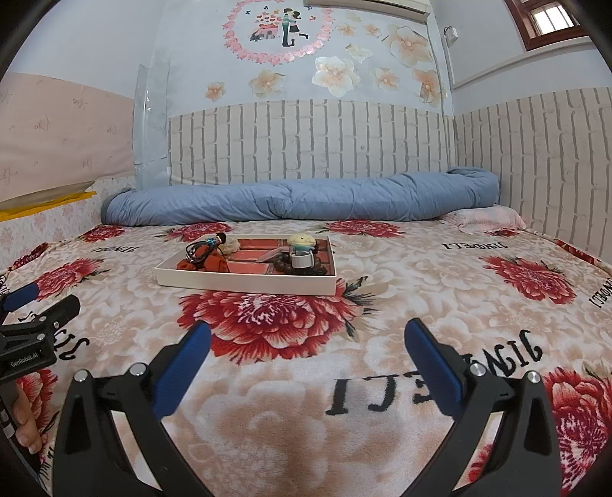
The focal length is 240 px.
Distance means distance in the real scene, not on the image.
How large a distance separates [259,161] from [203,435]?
1.306 meters

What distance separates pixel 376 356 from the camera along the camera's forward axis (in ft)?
0.755

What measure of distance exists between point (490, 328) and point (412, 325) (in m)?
0.249

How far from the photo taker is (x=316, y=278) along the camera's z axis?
1.171 ft

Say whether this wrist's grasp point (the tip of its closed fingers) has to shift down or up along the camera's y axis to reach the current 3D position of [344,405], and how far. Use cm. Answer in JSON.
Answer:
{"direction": "down", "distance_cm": 9.6}

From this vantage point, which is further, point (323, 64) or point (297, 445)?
point (323, 64)

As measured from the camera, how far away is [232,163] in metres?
1.245

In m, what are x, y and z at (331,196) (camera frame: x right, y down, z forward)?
(0.098, -0.210, 0.900)

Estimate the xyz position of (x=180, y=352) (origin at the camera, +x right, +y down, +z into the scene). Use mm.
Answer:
(-51, 41, 79)

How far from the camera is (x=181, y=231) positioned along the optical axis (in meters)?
0.771

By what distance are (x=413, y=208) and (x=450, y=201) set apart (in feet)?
0.583

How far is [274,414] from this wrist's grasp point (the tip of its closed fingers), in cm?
10.6

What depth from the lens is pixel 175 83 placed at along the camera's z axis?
3.453ft

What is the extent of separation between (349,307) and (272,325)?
0.375 feet

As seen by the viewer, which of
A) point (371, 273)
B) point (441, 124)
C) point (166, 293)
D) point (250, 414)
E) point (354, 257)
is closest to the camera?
point (250, 414)

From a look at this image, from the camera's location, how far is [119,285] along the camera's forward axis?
1.165 feet

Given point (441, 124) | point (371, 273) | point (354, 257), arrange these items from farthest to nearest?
point (441, 124)
point (354, 257)
point (371, 273)

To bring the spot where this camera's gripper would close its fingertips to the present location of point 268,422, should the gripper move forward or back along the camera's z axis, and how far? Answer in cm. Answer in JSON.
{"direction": "forward", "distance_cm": 2.1}

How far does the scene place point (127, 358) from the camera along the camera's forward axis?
19.4cm

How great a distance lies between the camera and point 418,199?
0.864 meters

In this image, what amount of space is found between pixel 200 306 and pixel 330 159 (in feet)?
3.759

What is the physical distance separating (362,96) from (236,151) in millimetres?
797

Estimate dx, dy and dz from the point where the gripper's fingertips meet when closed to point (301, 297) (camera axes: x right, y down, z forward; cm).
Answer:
(-1.0, 3.6, 23.5)

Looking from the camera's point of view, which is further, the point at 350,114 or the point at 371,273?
the point at 350,114

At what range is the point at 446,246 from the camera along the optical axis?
22.58 inches

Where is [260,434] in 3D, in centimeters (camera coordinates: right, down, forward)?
(-3.5, 14.1, 13.8)

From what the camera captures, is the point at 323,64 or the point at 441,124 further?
the point at 441,124
